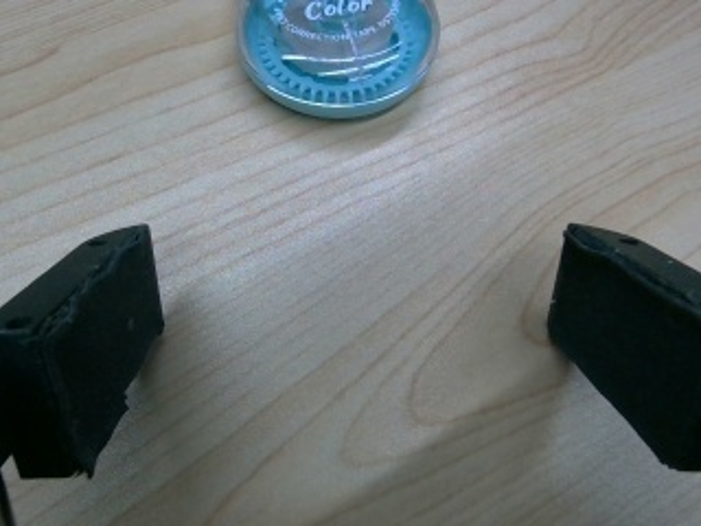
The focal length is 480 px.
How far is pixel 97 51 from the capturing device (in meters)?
0.129

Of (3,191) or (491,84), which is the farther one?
(491,84)

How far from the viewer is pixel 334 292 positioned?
0.344ft

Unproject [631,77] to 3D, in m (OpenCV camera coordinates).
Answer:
(0.078, -0.052, 0.136)

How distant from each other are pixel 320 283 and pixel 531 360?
47mm

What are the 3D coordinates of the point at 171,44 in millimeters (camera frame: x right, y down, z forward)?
(-51, -62, 131)

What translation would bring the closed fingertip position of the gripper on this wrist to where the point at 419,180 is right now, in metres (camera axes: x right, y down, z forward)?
(0.013, -0.022, 0.006)

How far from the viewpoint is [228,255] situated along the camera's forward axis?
107 millimetres

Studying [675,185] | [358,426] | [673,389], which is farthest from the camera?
[675,185]

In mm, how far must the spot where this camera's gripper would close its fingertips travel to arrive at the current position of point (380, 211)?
15

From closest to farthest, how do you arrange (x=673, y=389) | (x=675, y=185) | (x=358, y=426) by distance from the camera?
(x=673, y=389)
(x=358, y=426)
(x=675, y=185)

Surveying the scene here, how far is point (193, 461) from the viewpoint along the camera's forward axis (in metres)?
0.089

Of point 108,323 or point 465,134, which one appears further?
point 465,134

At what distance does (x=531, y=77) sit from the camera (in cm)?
13.4

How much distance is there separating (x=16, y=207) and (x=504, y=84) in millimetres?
129

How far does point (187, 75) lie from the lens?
5.00 inches

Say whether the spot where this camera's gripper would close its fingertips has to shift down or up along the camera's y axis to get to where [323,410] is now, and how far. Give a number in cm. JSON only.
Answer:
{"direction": "down", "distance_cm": 2.7}

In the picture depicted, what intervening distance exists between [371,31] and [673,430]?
0.331ft

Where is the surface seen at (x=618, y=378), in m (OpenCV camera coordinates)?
(0.043, 0.019, 0.079)

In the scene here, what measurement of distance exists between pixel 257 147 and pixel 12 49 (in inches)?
3.07

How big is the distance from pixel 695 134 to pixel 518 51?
0.168 feet

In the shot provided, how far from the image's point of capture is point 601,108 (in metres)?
0.131

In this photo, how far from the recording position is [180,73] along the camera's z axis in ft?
0.417

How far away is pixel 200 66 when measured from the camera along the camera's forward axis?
12.9cm

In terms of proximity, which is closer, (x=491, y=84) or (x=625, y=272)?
(x=625, y=272)

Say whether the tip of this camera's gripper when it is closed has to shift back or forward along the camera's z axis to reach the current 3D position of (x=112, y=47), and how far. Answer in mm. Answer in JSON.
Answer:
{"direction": "forward", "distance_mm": 18}
